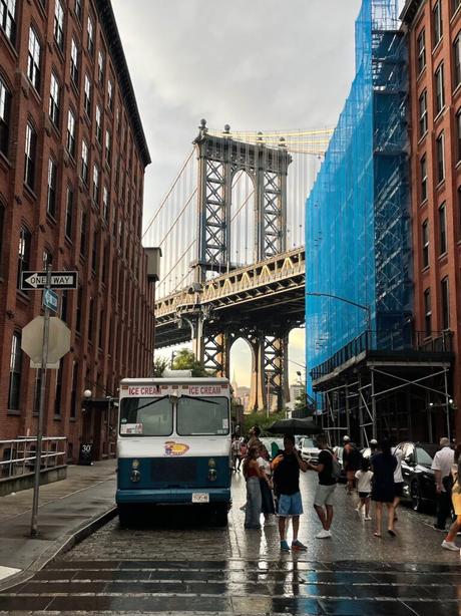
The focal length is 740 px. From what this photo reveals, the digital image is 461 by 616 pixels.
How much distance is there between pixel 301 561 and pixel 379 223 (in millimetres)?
30770

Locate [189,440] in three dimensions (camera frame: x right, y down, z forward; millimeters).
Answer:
(-753, 2462, 13688)

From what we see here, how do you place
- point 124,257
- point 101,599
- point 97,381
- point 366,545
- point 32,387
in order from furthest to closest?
point 124,257
point 97,381
point 32,387
point 366,545
point 101,599

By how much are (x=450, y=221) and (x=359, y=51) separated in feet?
55.2

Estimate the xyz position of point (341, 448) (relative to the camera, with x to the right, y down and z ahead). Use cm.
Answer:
(438, 557, 2920)

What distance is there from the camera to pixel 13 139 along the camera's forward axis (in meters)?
22.4

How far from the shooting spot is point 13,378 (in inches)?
897

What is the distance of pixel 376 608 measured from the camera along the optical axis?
24.2ft

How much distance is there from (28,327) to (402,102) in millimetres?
32852

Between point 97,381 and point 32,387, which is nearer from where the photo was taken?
point 32,387

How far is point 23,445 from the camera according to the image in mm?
22219

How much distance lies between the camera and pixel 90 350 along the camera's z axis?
3609cm

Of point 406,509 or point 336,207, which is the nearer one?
point 406,509

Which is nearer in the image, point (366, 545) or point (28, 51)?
point (366, 545)

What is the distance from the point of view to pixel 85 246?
34.5 metres

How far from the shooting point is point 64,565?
9.63 meters

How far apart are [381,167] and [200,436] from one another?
29124 millimetres

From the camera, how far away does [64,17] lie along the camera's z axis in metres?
30.4

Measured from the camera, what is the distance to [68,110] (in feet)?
99.9

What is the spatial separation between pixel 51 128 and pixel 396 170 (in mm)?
19433

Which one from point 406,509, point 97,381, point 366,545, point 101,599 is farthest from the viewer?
point 97,381

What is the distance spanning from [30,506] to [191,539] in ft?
14.7

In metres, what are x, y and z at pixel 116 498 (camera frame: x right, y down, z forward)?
(-2.06, 3.44, 13.37)
